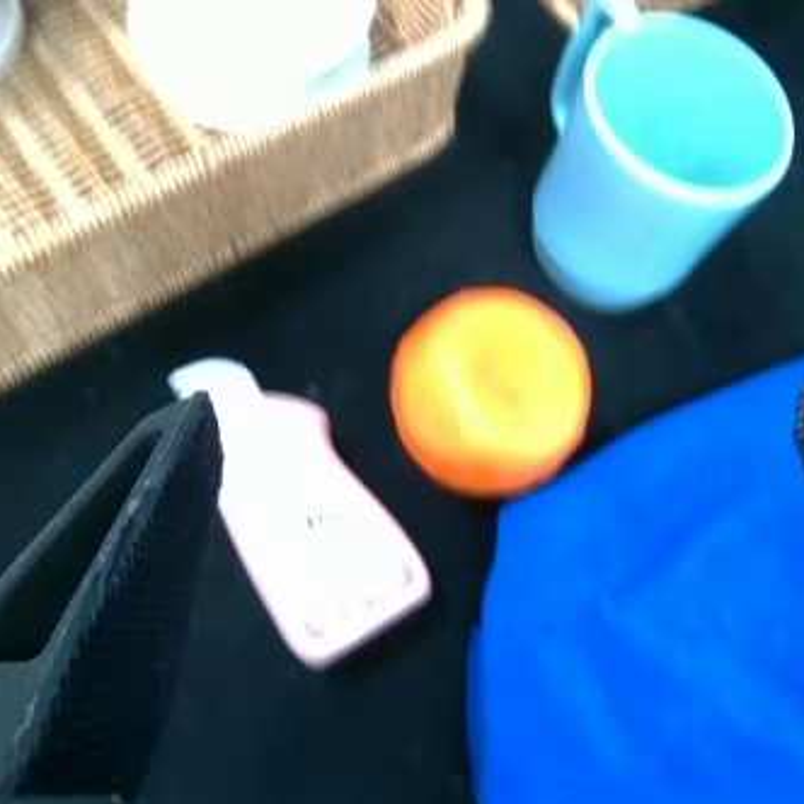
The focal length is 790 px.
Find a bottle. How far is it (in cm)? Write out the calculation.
Location: (311, 524)
Edges: (216, 359), (374, 637)
Size in the image = √((374 − 216)² + (637 − 359)²) = 320 px
True size ≈ 11.6 cm
Depth = focal length × true size ÷ size in the image = 790 × 11.6 ÷ 320 = 28.6 cm
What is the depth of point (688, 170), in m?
0.32
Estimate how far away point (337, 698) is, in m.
0.27
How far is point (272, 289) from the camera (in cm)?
32.3
